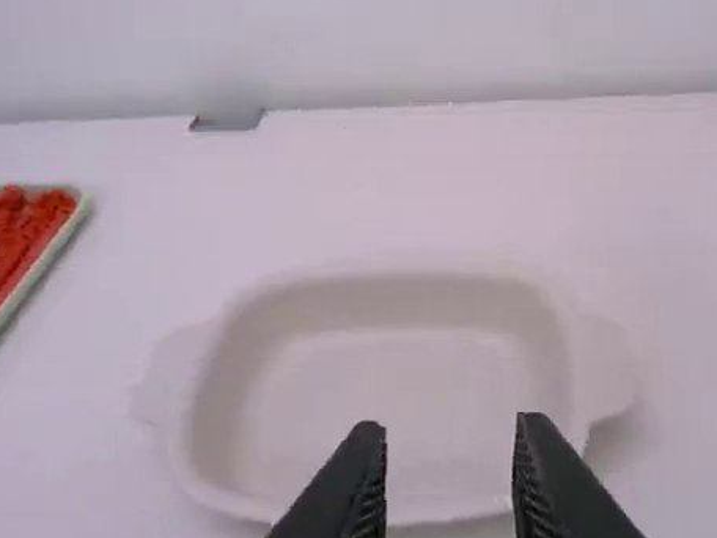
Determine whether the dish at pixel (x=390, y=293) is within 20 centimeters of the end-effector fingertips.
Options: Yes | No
No
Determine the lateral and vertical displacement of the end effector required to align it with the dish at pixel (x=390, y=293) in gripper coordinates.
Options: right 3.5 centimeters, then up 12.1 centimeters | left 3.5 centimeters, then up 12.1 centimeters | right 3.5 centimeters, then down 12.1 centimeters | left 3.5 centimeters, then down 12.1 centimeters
left 3.5 centimeters, then down 12.1 centimeters
